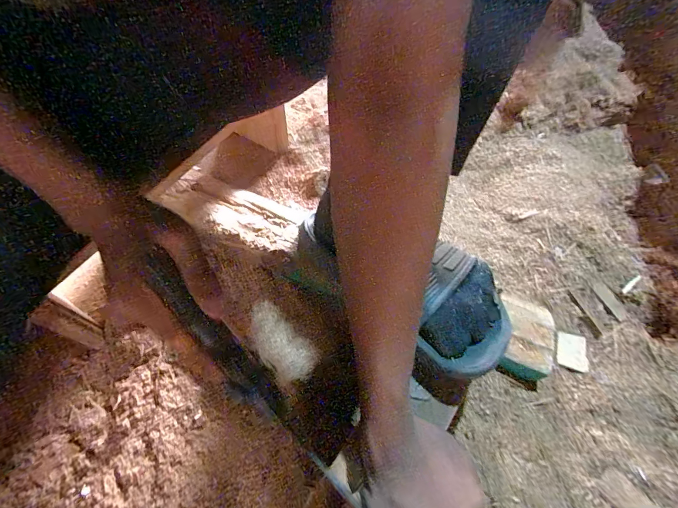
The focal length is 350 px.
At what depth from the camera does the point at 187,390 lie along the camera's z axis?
0.400 metres

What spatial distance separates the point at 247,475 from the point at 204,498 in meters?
0.045

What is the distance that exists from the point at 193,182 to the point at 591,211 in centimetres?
57.3

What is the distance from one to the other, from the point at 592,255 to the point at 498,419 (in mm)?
268

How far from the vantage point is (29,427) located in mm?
366

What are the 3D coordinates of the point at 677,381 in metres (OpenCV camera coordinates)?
(0.376, 0.142, 0.384)

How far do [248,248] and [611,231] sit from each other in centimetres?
50.1

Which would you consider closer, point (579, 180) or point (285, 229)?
point (285, 229)

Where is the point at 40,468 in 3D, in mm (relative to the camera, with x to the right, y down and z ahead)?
(-305, 219, 352)

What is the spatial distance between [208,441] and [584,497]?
0.379 metres

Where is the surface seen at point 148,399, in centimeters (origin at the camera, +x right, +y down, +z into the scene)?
(-21.4, 16.4, 38.7)

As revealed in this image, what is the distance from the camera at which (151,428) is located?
0.376 metres

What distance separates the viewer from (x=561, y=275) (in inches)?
17.71

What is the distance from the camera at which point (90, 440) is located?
0.370m

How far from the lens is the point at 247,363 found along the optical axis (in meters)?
0.417

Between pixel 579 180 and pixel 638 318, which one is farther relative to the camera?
pixel 579 180

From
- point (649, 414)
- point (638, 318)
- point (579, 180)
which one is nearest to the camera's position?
point (649, 414)

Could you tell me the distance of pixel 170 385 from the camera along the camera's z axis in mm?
400

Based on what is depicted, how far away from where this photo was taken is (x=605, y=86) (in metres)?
0.604

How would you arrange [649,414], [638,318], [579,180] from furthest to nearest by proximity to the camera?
[579,180]
[638,318]
[649,414]

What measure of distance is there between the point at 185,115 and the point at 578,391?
0.540 metres

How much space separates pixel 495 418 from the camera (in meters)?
0.359
